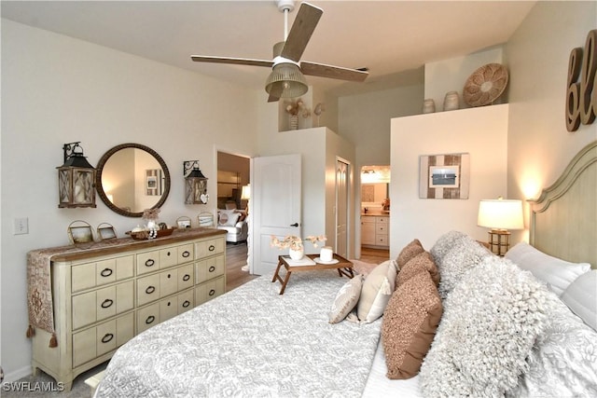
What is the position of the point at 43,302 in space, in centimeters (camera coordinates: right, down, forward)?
(-185, 75, 196)

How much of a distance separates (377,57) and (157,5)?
236cm

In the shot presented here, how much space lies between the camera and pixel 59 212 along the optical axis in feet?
7.52

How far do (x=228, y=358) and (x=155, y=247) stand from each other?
1.64m

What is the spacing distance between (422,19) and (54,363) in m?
4.08

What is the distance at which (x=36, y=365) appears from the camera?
209cm

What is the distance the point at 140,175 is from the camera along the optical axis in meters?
2.88

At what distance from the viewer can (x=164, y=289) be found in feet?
8.25

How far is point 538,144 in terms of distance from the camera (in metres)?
2.18

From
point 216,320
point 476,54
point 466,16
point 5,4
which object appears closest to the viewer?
point 216,320

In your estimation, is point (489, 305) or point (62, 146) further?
point (62, 146)

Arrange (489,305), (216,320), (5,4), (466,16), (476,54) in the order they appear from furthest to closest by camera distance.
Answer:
1. (476,54)
2. (466,16)
3. (5,4)
4. (216,320)
5. (489,305)

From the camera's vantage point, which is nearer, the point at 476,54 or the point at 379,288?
the point at 379,288

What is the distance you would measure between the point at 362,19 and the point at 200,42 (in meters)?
1.61

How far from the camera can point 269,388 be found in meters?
0.98

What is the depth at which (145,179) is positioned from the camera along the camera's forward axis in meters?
2.93

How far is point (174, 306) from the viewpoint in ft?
8.57

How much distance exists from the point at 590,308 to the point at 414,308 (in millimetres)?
639

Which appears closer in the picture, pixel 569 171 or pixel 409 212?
pixel 569 171

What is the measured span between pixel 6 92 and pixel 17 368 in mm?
2093

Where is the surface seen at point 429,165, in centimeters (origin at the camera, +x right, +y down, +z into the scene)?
(162, -42, 335)

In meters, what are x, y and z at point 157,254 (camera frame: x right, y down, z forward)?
(-1.27, 0.50, 2.44)

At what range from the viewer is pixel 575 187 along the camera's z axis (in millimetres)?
1555
